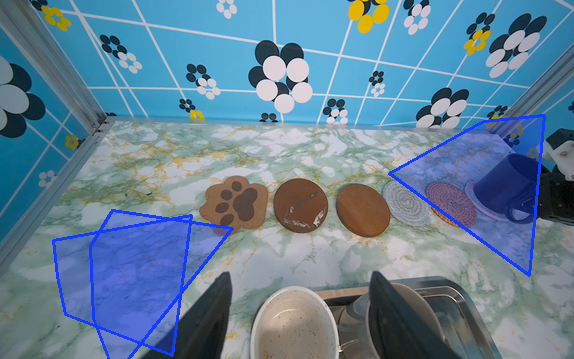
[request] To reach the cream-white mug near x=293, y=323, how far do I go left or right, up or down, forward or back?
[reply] Left 0.3 in, down 8.8 in and forward 3.9 in
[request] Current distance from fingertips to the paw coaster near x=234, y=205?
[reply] Approximately 12.4 in
